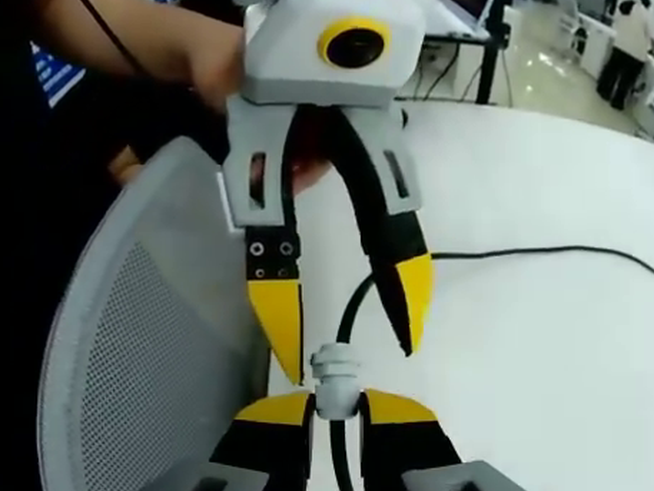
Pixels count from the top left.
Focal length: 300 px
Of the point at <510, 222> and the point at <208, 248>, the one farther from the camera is the point at <510, 222>.
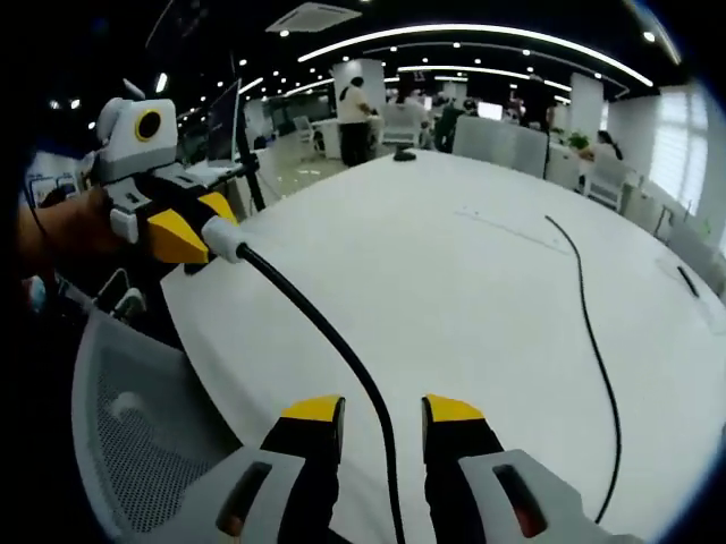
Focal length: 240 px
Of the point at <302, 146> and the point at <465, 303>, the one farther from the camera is the point at <302, 146>.
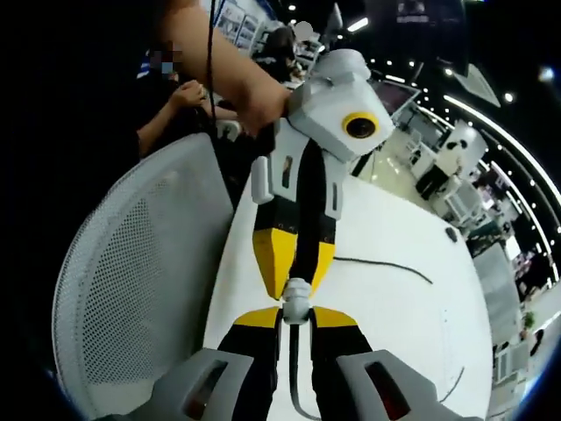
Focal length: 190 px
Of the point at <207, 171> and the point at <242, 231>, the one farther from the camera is the point at <242, 231>.
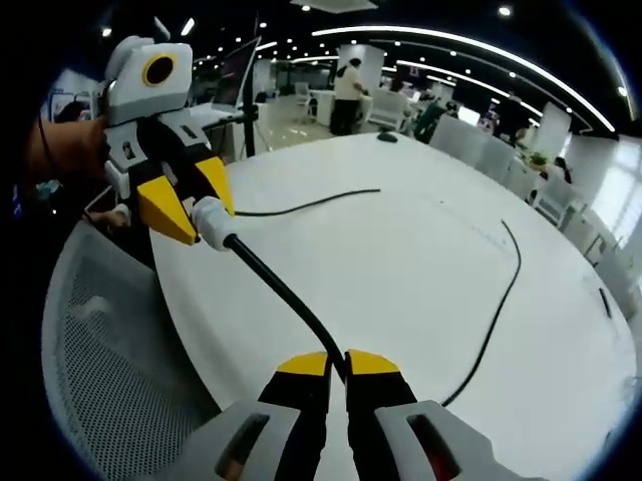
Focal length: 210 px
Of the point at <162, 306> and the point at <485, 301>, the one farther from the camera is the point at <485, 301>.
